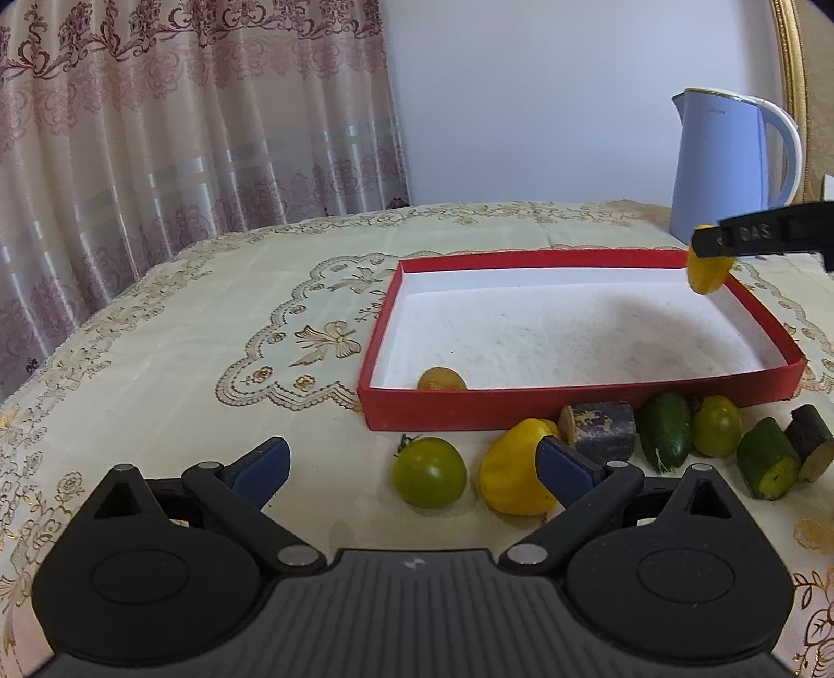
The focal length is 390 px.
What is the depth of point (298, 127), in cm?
95.8
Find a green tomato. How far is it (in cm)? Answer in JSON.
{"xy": [430, 472], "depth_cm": 17.1}
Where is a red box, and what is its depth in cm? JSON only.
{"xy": [539, 403], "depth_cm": 19.9}
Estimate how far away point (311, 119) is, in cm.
100.4
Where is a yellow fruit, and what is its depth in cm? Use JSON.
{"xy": [513, 469], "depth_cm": 16.1}
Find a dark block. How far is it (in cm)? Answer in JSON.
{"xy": [604, 430], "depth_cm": 17.0}
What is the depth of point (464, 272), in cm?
36.0
